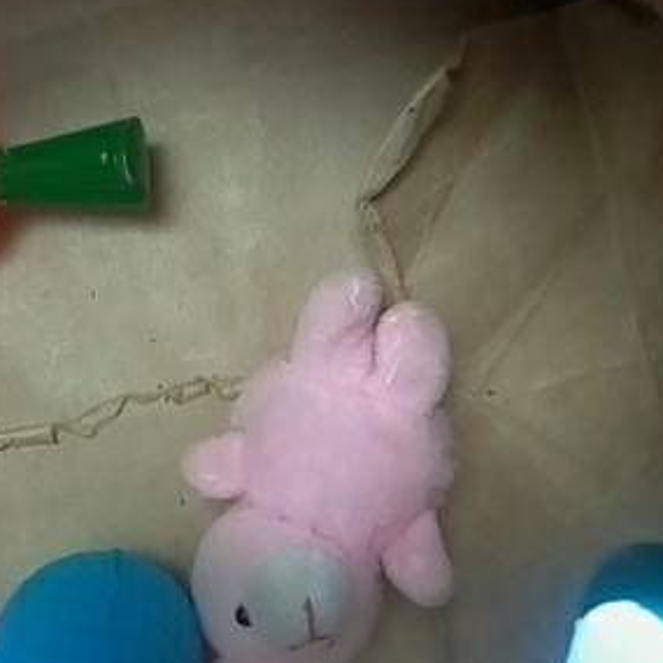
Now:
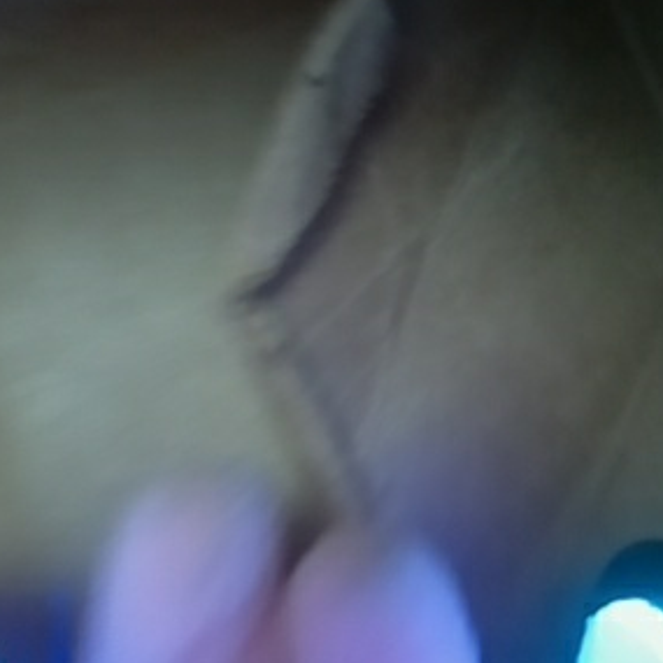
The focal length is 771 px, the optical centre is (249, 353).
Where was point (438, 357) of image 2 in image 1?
[452, 241]
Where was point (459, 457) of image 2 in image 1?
[454, 293]
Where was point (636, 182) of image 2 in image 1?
[568, 166]
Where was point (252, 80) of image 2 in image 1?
[379, 84]
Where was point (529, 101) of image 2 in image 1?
[520, 116]
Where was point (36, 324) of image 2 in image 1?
[248, 197]
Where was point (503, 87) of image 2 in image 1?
[508, 107]
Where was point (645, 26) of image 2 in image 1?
[587, 85]
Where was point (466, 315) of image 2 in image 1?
[469, 222]
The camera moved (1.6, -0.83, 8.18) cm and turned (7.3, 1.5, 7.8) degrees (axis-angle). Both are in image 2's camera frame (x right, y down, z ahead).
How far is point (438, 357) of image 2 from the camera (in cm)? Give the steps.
In image 1: (452, 241)
Lens distortion: small
With the camera's turn undone = (452, 241) rotated by (-7.3, -1.5, -7.8) degrees = (418, 316)
Parallax in y = 316 - 357 = -41 px
Pixels from centre = 316 - 353 = -37 px
Depth = (focal length * move down - pixels from centre * move ahead) / parallax = (771 * (-0.83) - (-37) * 8.18) / (-41) = (-639.93 - (-302.66)) / (-41) = -337.27 / (-41) = 8.2 cm
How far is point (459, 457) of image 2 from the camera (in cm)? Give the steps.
In image 1: (454, 293)
Lens distortion: small
With the camera's turn undone = (454, 293) rotated by (-7.3, -1.5, -7.8) degrees = (429, 366)
Parallax in y = 366 - 457 = -91 px
Pixels from centre = 366 - 353 = 13 px
Depth = (focal length * move down - pixels from centre * move ahead) / parallax = (771 * (-0.83) - 13 * 8.18) / (-91) = (-639.93 - 106.34) / (-91) = -746.27 / (-91) = 8.2 cm
